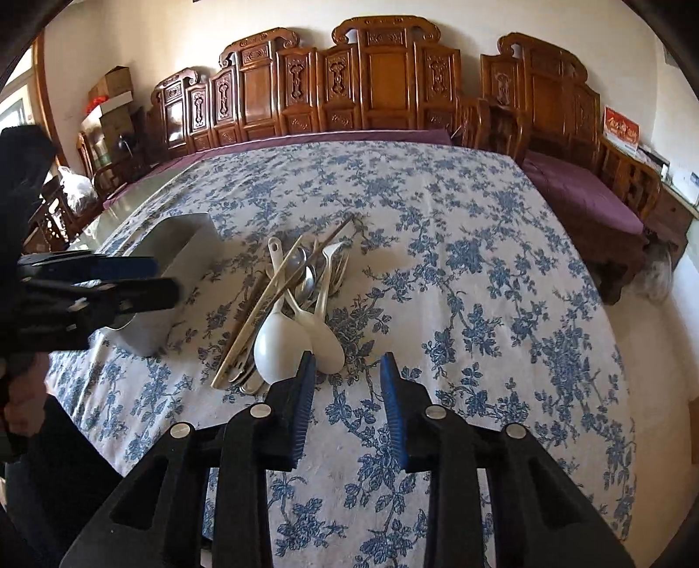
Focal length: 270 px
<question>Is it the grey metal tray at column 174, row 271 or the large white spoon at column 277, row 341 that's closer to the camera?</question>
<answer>the large white spoon</answer>
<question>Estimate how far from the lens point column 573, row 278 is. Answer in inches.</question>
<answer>10.3 inches</answer>
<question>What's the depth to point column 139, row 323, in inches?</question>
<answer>8.5 inches</answer>
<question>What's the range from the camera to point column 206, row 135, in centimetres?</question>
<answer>132.0 centimetres</answer>
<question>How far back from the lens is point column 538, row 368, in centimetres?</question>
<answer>19.6 centimetres</answer>
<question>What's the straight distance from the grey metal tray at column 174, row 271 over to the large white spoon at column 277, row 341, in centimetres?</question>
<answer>16.8 centimetres</answer>
